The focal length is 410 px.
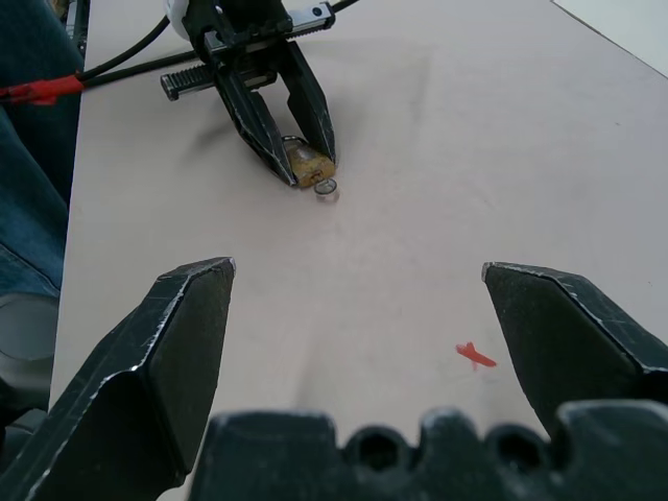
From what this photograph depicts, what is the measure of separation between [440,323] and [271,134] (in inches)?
5.14

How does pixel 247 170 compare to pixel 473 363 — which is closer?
pixel 473 363

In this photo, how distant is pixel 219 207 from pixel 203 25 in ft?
0.317

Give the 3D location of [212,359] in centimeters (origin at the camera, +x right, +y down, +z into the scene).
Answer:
(-2.3, 2.2, 8.1)

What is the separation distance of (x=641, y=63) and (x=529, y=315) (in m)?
0.294

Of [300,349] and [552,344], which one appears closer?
[552,344]

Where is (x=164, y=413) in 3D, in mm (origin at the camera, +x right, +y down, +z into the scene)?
(-25, 25, 61)

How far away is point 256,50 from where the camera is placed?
0.223m

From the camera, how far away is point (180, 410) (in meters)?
0.065

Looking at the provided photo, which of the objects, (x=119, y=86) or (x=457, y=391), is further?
(x=119, y=86)

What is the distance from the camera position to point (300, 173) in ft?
0.735

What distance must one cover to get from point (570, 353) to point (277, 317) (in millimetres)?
133

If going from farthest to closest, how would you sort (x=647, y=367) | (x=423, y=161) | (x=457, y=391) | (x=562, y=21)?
(x=562, y=21)
(x=423, y=161)
(x=457, y=391)
(x=647, y=367)

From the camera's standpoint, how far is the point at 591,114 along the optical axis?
254mm

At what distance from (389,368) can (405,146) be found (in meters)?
0.136

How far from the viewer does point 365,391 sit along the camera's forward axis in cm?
16.2

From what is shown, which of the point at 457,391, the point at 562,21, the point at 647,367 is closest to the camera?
the point at 647,367

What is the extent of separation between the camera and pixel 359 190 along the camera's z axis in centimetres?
22.6

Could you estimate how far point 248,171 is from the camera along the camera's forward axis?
9.53 inches

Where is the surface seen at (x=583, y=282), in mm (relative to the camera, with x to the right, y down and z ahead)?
(46, 6, 74)

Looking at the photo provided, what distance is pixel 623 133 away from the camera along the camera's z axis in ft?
0.786

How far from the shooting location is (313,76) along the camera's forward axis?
23.8 cm

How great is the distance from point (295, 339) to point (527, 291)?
0.373 ft
